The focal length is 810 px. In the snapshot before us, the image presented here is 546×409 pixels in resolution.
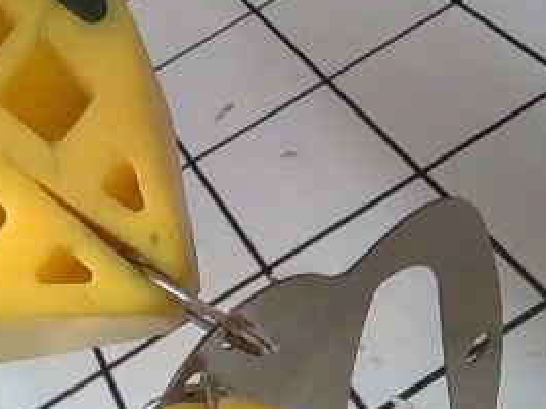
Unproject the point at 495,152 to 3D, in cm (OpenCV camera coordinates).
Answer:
(11.9, -2.9, 44.6)

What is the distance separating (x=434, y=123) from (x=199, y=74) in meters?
0.171

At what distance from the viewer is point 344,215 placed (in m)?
0.448

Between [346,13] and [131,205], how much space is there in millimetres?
472

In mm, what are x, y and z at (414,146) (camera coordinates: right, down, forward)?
(79, -33, 464)

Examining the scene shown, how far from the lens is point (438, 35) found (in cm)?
51.2

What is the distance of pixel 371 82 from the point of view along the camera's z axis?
0.503 meters

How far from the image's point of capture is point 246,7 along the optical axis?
23.06 inches

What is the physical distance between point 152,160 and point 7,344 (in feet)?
0.100

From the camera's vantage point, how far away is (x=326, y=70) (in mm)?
521

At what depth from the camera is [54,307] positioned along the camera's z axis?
0.313 feet

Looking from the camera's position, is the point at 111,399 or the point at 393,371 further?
the point at 111,399

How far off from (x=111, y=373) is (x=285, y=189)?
141mm

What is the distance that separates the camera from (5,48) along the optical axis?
0.098m

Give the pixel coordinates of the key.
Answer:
(455, 305)

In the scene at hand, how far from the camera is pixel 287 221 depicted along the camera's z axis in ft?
1.493

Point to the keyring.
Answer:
(207,315)

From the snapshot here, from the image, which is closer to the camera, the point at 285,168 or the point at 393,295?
the point at 393,295
